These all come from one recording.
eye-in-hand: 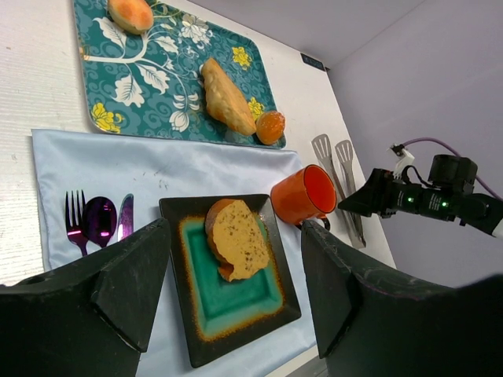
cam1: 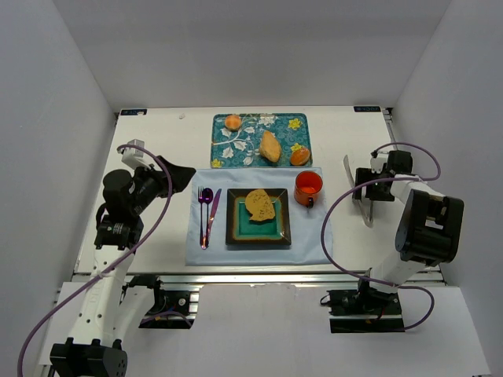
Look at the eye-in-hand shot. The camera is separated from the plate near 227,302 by 16.7 in.
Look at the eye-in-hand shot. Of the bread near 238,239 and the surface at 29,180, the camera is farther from the bread near 238,239.
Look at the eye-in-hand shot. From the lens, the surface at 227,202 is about 17.4 in away.
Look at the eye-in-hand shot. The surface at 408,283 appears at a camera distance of 2.9 in.
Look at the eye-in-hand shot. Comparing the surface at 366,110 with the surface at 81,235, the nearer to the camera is the surface at 81,235.
